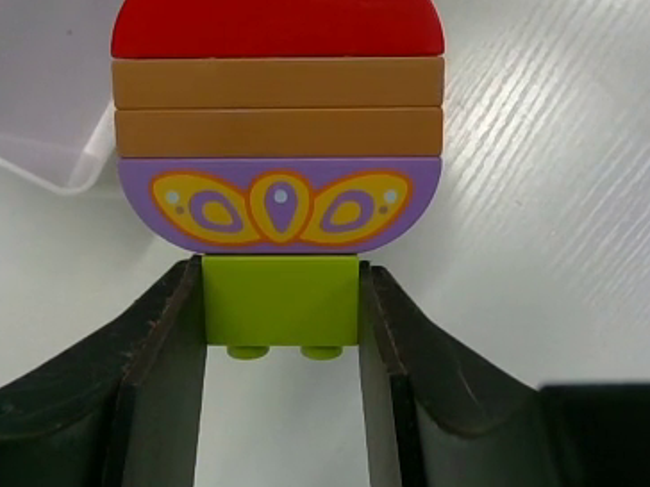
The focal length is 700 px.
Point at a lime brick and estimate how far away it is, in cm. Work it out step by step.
Pixel: (279, 297)
Endpoints: (279, 255), (279, 345)
Apparent size = 345 - 255 = 90 px
Physical size ≈ 1.9 cm
Depth = focal length * physical size / apparent size = 700 * 1.9 / 90 = 14.8 cm
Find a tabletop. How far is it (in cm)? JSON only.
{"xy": [631, 33], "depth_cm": 25.7}
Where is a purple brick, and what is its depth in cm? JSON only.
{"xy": [279, 202], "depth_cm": 13.6}
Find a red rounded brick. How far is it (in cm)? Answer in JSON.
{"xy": [279, 6], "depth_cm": 12.7}
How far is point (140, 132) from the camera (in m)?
0.13
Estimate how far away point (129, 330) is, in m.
0.10
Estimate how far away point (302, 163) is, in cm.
13.3
